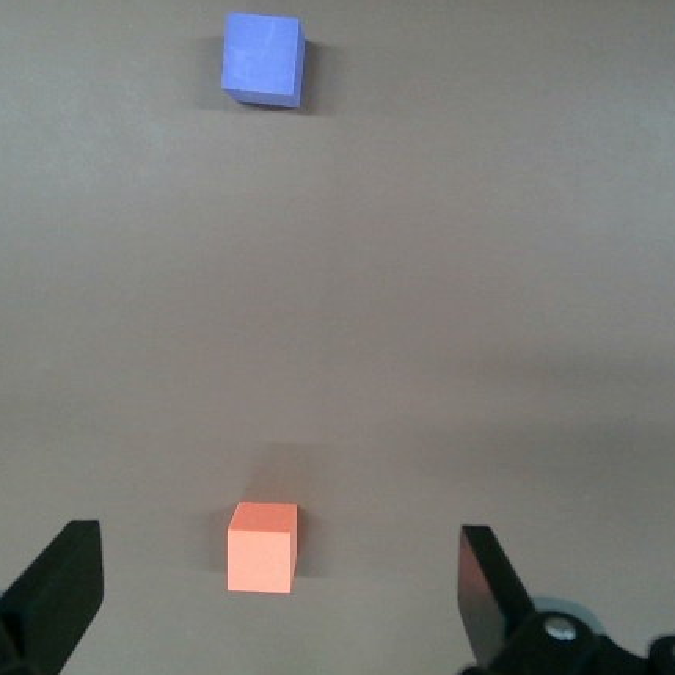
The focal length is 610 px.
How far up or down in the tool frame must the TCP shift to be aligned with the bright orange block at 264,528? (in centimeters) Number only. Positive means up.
-19.0

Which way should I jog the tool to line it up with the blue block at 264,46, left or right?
left

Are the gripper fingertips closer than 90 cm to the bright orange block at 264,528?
Yep

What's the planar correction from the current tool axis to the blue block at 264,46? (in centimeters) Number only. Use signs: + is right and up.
[-3.5, 23.8]

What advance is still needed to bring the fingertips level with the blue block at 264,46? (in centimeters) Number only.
35.7

